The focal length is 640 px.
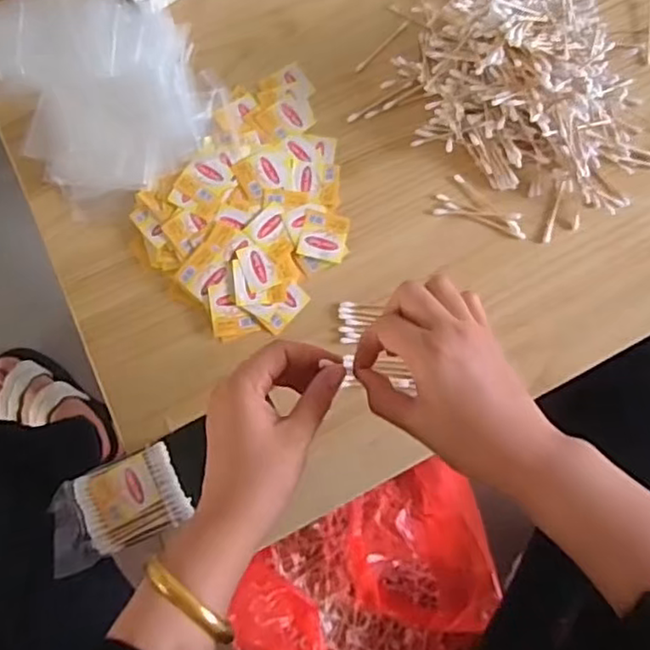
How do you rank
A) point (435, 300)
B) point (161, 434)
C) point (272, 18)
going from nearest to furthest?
point (435, 300), point (161, 434), point (272, 18)

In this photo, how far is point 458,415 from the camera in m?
0.387

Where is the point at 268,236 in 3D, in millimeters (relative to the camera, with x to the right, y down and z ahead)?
(-49, -77, 535)

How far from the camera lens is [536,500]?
1.243 ft

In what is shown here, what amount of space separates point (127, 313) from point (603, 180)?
0.422 metres

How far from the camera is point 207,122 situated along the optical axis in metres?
0.538

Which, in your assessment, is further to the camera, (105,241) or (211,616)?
(105,241)

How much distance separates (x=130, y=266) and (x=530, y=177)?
0.354 meters

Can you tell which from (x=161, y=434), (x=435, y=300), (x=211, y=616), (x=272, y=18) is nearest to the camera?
(x=211, y=616)

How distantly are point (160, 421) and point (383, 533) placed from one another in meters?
0.417

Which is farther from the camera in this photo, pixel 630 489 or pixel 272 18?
pixel 272 18

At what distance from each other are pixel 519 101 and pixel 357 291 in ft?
0.668

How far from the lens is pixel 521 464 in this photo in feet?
1.255

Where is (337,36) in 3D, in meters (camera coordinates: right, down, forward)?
(0.012, -0.274, 0.572)

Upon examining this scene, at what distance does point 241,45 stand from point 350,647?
0.723m

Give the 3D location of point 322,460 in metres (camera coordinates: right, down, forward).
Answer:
(-0.004, 0.100, 0.510)

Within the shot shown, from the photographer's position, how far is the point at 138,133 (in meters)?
0.526

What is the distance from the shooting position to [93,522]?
0.488 metres

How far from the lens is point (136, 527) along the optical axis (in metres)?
0.492

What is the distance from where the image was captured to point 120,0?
53.7cm

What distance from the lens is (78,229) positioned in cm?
53.6

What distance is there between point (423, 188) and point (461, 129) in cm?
6.0

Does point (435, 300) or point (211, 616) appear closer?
point (211, 616)
